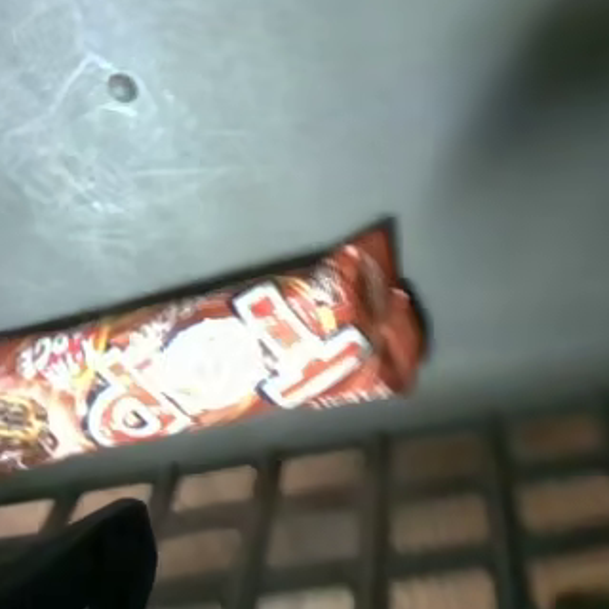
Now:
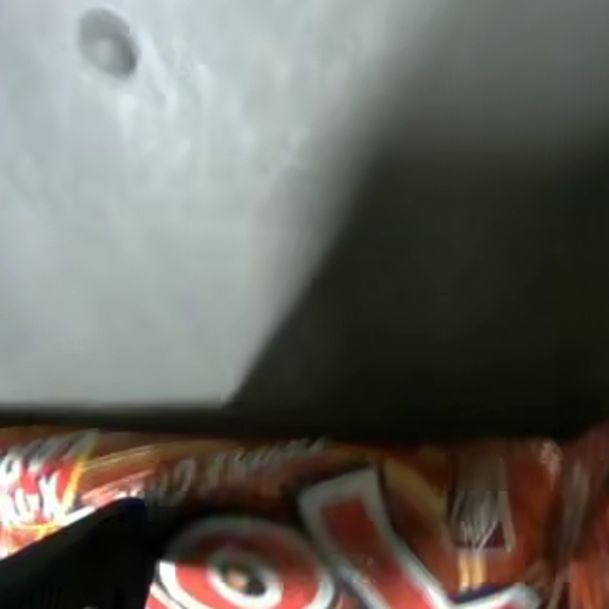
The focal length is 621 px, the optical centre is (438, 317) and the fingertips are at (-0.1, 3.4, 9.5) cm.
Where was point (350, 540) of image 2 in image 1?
[265, 318]
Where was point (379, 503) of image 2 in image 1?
[277, 294]
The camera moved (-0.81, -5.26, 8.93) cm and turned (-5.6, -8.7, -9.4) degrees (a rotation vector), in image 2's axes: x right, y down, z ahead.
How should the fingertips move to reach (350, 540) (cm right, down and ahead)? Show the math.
Same point in image 1: (265, 318)
Lens distortion: small
Corrected for the turn = (265, 318) rotated by (5.6, 8.7, 9.4) degrees = (369, 238)
Parallax in y = 238 - 540 = -302 px
Pixels from centre = 238 - 317 = -79 px
Depth = (focal length * move down - pixels from centre * move ahead) / parallax = (621 * (-5.26) - (-79) * 8.93) / (-302) = (-3266.46 - (-705.47)) / (-302) = -2560.99 / (-302) = 8.5 cm
Right of the camera = (x - centre x) * depth / focal length = (350 - 438) * 8.5 / 621 = -1.2 cm
Down from the camera = (y - centre y) * depth / focal length = (540 - 317) * 8.5 / 621 = 3.1 cm
From the fingertips = (right, down, depth) - fingertips = (-1.2, 3.1, 8.5) - (-0.1, 3.4, 9.5) = (-1.1, -0.3, -1.0) cm
Would the fingertips close on that exact spot? yes
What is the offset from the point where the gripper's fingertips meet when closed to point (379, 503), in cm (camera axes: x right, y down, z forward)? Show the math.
Same point in image 1: (277, 294)
Lens distortion: small
Corrected for the turn = (277, 294) rotated by (5.6, 8.7, 9.4) degrees = (384, 216)
Parallax in y = 216 - 503 = -287 px
Pixels from centre = 216 - 317 = -101 px
Depth = (focal length * move down - pixels from centre * move ahead) / parallax = (621 * (-5.26) - (-101) * 8.93) / (-287) = (-3266.46 - (-901.93)) / (-287) = -2364.53 / (-287) = 8.2 cm
Right of the camera = (x - centre x) * depth / focal length = (379 - 438) * 8.2 / 621 = -0.8 cm
Down from the camera = (y - centre y) * depth / focal length = (503 - 317) * 8.2 / 621 = 2.5 cm
From the fingertips = (right, down, depth) - fingertips = (-0.8, 2.5, 8.2) - (-0.1, 3.4, 9.5) = (-0.7, -0.9, -1.3) cm
Would the fingertips close on that exact spot? maybe
